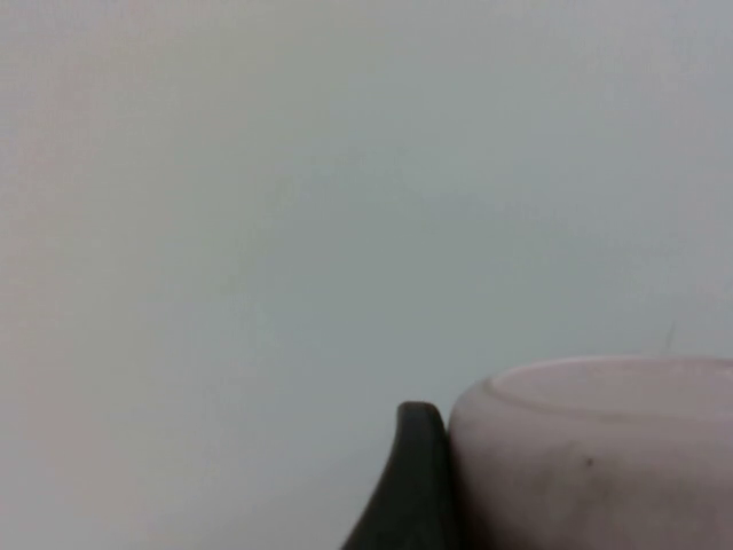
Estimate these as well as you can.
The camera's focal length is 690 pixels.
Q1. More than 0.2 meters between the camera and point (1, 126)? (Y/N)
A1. Y.

